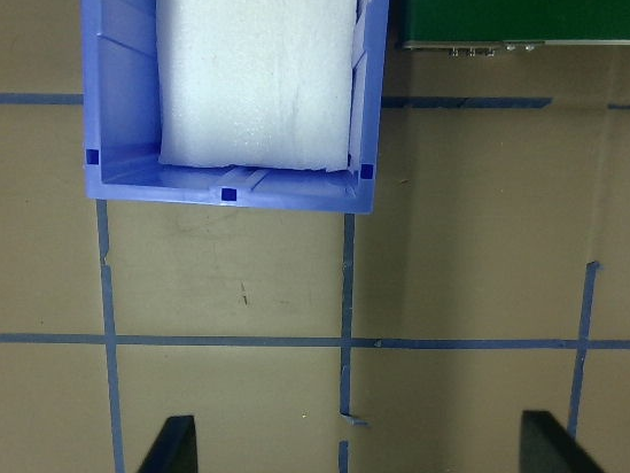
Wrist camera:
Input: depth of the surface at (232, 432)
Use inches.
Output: 22.3
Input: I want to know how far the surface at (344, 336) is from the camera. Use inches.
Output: 21.4
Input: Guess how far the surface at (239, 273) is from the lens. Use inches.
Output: 20.8
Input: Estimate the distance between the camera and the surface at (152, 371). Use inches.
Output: 21.8
